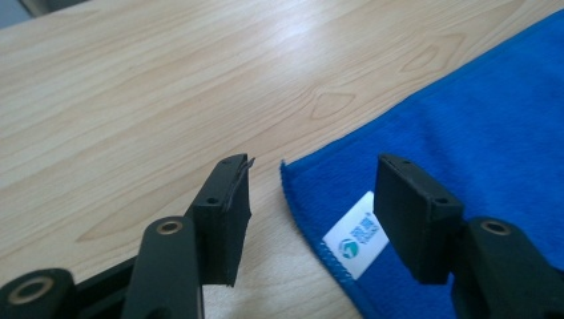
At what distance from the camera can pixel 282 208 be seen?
5.28 inches

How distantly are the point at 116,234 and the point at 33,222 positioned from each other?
0.04 metres

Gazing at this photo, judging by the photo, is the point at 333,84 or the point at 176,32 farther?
the point at 176,32

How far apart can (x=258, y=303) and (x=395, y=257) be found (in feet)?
0.20

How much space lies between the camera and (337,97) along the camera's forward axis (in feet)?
0.55

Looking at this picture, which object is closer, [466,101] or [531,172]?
[531,172]

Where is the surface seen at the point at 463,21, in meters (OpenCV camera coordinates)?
(0.131, -0.098, 0.204)

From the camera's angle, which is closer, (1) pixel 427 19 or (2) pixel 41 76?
(2) pixel 41 76

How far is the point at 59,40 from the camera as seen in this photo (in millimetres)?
195

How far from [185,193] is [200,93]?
0.210 feet

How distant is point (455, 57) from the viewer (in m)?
0.18

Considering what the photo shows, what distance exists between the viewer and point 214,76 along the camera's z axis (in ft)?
0.58

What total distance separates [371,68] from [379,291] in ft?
0.42

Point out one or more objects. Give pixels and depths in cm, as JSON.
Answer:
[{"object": "cloth", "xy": [479, 120], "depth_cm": 15.8}]

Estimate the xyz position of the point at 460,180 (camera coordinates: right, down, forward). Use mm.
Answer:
(88, 10, 139)

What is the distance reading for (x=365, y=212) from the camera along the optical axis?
0.13 metres

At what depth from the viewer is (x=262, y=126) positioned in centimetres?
15.8

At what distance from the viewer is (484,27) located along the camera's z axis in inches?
7.90
